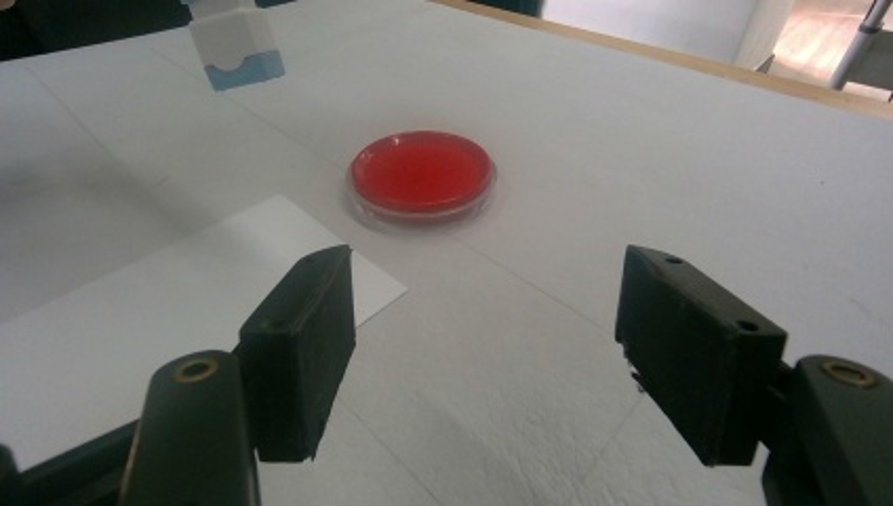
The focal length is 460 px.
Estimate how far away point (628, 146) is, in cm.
28.9
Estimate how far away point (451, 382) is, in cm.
16.5
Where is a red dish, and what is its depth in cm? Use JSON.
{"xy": [424, 176], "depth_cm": 24.2}
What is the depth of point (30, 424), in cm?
15.4
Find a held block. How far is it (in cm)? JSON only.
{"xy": [236, 49], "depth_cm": 15.9}
